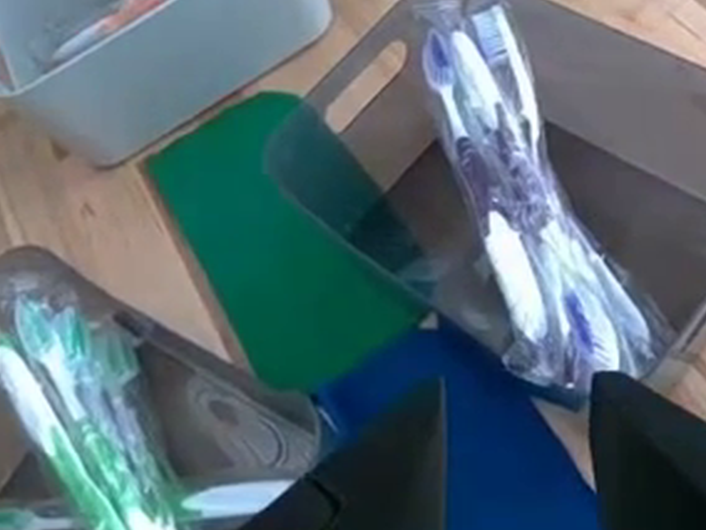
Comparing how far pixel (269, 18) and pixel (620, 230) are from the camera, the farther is pixel (269, 18).
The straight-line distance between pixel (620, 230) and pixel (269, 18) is 23.7 centimeters.
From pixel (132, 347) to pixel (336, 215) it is 12.3 centimeters.
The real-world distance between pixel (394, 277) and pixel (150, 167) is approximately 20.5 centimeters.
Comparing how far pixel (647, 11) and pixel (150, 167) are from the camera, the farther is pixel (150, 167).
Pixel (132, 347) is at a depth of 42.4 centimeters.
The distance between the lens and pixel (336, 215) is 40.8 centimeters.
